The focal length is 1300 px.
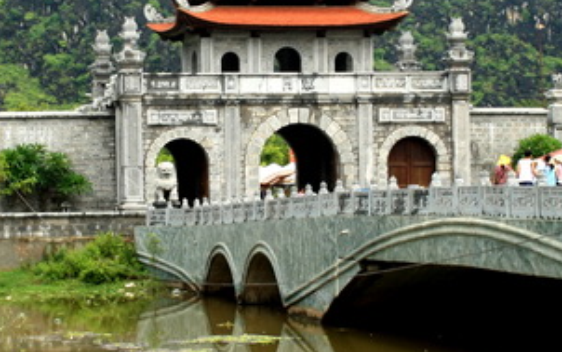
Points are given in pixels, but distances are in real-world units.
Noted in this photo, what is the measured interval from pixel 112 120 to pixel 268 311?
39.1 feet

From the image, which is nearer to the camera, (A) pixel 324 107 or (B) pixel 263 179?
(A) pixel 324 107

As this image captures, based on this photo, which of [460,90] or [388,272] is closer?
[388,272]

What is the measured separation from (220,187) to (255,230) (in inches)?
362

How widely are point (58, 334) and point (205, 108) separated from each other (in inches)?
504

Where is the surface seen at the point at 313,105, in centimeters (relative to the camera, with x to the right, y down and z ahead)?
(89, -194, 3573)

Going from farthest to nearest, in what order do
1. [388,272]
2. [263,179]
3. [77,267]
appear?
[263,179], [77,267], [388,272]

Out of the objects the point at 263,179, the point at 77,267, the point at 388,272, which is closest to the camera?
the point at 388,272

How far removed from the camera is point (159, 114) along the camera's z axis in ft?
116

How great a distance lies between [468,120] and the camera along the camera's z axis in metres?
36.1

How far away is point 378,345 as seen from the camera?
2179 centimetres

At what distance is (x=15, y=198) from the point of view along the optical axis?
118ft

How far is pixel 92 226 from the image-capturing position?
33447 mm

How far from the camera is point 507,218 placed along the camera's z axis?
57.3 feet

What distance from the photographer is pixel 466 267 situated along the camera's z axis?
18833 mm

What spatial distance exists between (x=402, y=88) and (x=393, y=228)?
52.5 feet

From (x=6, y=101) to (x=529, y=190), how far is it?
60664mm

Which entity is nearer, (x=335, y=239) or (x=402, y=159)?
(x=335, y=239)

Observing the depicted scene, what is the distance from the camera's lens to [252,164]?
35.7 meters

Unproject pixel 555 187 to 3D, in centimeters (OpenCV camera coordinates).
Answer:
(342, 14, 1635)

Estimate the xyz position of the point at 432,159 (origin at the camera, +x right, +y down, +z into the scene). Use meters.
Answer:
(4.25, -0.47, 36.71)

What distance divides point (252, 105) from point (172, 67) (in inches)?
1709

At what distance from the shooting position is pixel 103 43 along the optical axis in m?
42.1
